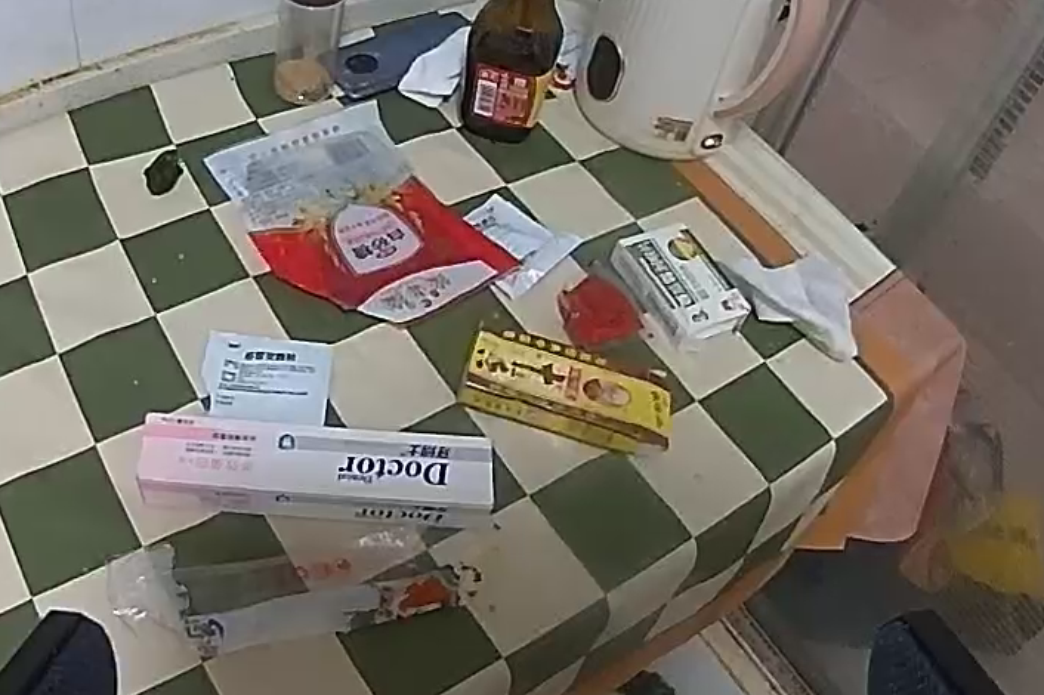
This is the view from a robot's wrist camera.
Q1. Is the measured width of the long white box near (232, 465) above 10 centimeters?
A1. No

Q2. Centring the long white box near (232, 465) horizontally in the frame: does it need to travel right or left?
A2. Right

